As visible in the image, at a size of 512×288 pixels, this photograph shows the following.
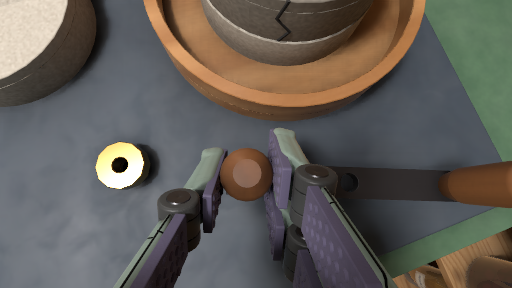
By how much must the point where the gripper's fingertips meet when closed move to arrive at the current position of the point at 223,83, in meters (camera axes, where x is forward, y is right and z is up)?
(0.042, -0.017, 0.058)

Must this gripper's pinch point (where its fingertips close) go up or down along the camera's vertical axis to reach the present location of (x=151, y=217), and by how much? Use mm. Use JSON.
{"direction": "down", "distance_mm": 37}

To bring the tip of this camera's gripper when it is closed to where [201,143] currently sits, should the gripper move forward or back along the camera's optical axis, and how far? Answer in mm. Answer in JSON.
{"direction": "forward", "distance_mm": 74}

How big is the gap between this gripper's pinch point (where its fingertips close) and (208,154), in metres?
0.023

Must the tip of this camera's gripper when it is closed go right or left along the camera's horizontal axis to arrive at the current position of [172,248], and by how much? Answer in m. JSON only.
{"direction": "left", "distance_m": 0.020}

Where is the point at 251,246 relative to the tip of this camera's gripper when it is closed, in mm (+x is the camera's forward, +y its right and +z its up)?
(62, 1, -58)

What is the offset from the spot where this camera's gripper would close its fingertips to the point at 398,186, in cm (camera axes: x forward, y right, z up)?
(3.7, 9.6, -0.9)

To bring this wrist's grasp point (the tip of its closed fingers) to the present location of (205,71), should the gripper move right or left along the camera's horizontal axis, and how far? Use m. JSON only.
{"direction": "left", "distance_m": 0.029}

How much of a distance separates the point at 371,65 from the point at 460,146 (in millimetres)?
101

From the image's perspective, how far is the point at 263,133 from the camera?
207mm

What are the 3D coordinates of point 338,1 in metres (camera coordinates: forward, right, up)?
(0.136, 0.043, 0.075)

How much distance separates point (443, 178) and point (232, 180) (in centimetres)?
13.9

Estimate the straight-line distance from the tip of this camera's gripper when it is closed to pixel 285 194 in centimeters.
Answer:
3.5

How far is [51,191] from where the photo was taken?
0.192m

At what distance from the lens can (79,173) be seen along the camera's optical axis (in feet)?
0.640

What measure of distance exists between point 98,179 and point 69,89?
0.077m

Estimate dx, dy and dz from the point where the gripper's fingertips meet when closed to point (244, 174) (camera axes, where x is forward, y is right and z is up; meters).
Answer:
(-0.021, 0.000, 0.005)

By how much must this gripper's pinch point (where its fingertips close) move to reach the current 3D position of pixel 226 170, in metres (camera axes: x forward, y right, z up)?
(-0.019, -0.008, 0.007)

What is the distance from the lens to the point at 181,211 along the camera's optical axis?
0.087m

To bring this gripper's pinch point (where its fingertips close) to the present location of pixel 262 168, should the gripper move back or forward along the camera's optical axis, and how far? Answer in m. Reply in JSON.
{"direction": "back", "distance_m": 0.020}
